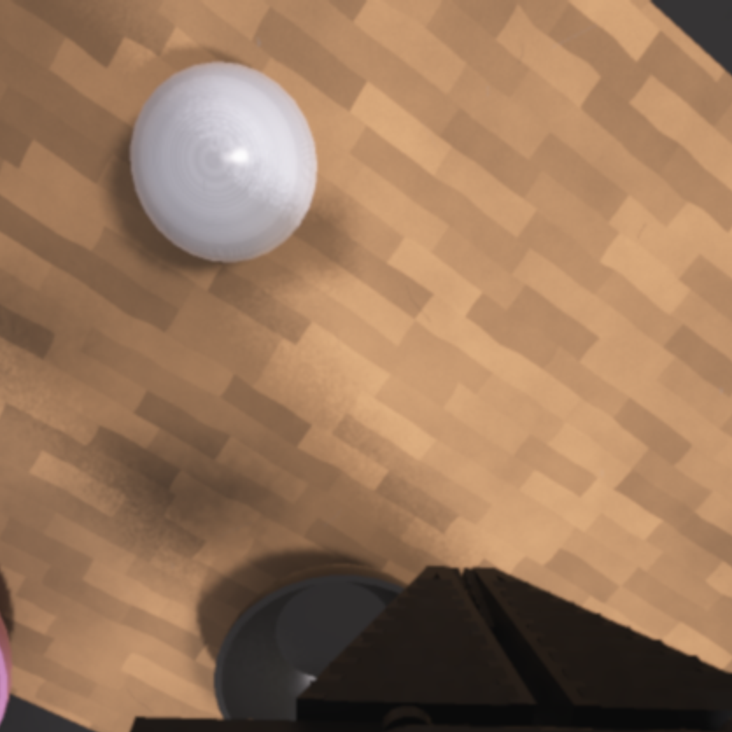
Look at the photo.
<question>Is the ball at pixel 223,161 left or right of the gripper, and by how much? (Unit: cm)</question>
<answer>Left: 5.2 centimetres</answer>
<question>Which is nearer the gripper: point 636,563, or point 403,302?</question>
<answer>Point 403,302</answer>
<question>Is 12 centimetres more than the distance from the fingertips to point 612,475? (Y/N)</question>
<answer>N</answer>
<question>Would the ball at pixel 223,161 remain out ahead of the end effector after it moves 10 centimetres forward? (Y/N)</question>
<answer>N</answer>
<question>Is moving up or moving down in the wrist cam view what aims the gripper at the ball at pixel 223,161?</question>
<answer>Up</answer>
